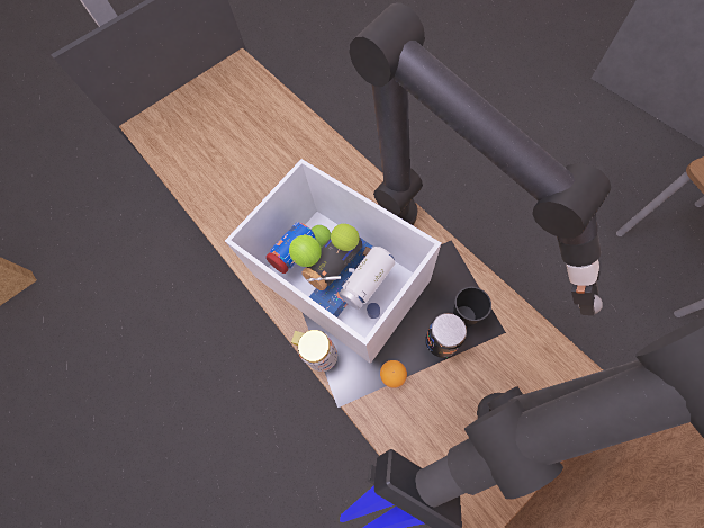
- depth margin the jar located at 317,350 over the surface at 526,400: 19 cm
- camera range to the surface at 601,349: 151 cm
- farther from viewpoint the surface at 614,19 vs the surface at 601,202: The surface at 614,19
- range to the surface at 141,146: 127 cm
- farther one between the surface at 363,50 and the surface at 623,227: The surface at 623,227
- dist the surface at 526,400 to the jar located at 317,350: 41 cm
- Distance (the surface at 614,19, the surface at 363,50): 235 cm
